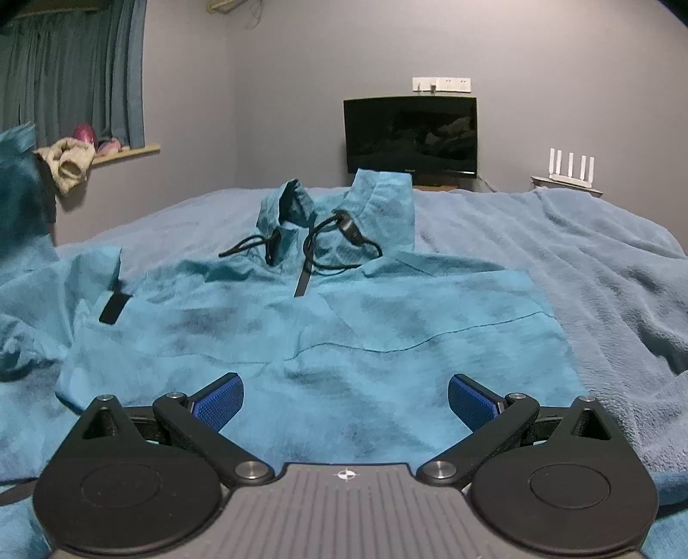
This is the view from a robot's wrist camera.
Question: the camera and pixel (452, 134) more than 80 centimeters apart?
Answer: Yes

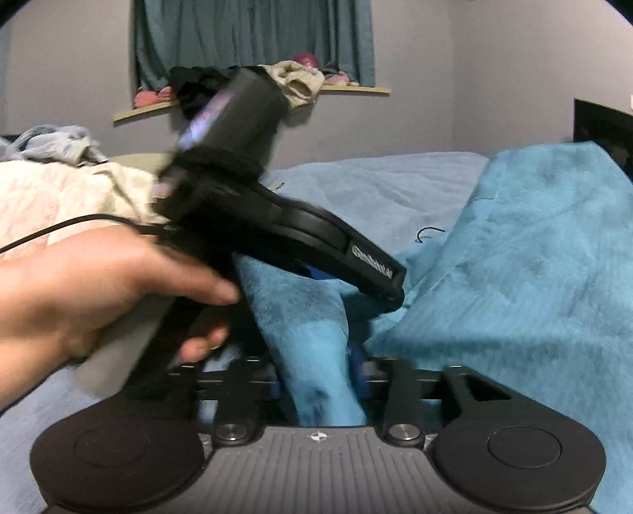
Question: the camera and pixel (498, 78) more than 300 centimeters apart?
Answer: No

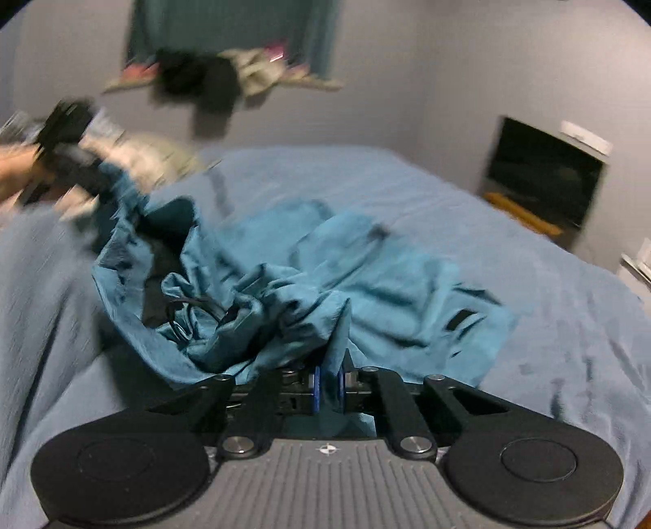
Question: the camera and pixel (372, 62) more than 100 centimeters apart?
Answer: Yes

